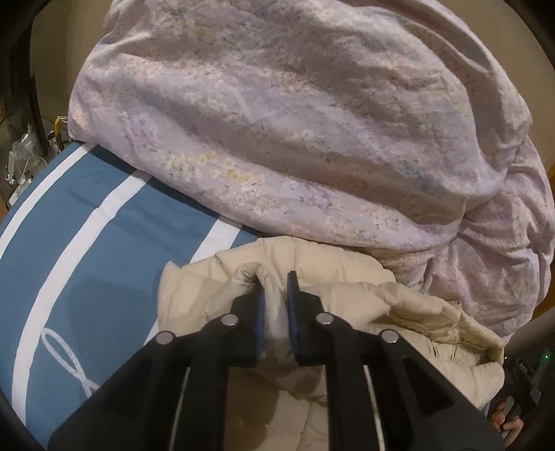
Give me the direct distance from the big crumpled lilac floral duvet at x=295, y=121 to the cream quilted puffer jacket at x=364, y=305. No need to be exact. -> roughly 157 millimetres
Could you work out the distance between the surface at x=101, y=226 and the surface at x=241, y=189? No need to be exact. -> roughly 163 millimetres
I'm trying to tell which is farther from the camera, the cream quilted puffer jacket at x=364, y=305 or the big crumpled lilac floral duvet at x=295, y=121. -> the big crumpled lilac floral duvet
Let me check the distance from the surface at x=271, y=232 to the surface at x=215, y=326. No need to be exact. -> roughly 154 millimetres
Along the viewing direction, how far away is the surface at x=271, y=232? No need to be exact. -> roughly 225 millimetres
